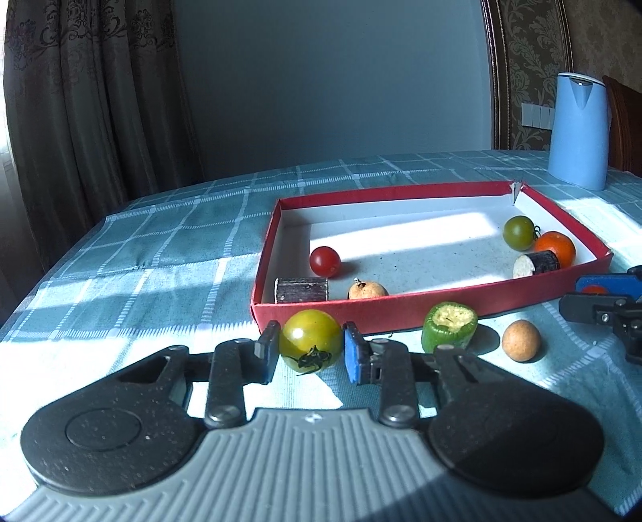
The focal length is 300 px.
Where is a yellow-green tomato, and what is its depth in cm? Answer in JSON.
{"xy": [309, 344], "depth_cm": 13.4}
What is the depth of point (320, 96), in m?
1.033
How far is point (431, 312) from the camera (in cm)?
16.8
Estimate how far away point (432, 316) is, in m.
0.165
